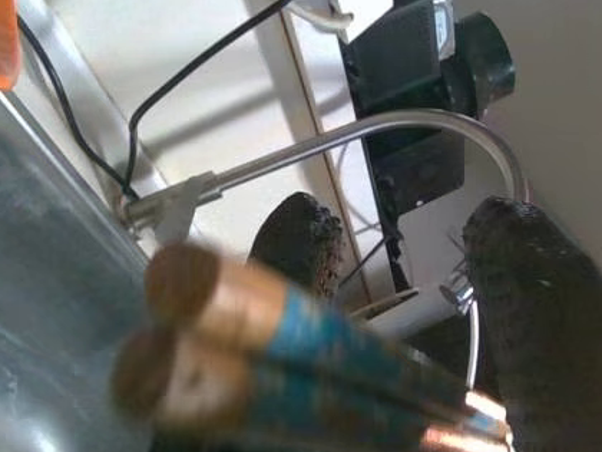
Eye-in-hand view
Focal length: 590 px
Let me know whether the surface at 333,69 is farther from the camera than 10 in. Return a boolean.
True
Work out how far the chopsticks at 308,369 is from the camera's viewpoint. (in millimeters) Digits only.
71
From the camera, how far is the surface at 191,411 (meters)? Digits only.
0.066
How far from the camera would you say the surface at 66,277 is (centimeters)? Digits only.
47.8
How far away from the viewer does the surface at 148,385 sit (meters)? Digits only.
0.066
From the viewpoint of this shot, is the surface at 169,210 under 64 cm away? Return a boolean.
True
